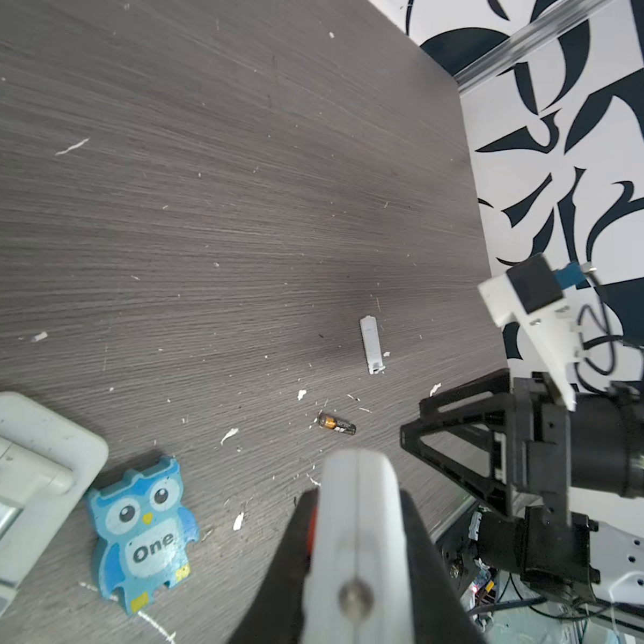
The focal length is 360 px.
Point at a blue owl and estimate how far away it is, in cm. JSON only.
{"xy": [141, 519], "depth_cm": 21.4}
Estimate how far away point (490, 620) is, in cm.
49.7
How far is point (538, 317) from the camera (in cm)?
22.4
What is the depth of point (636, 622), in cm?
62.8
